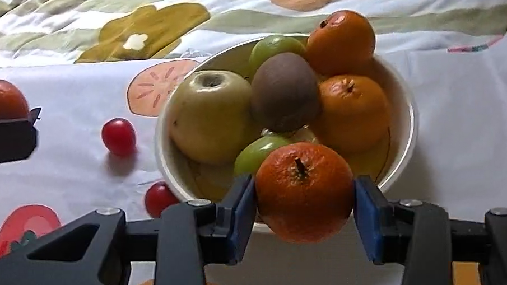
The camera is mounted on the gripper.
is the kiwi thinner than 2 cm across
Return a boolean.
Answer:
False
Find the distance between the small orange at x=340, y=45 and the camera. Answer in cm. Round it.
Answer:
Roughly 32 cm.
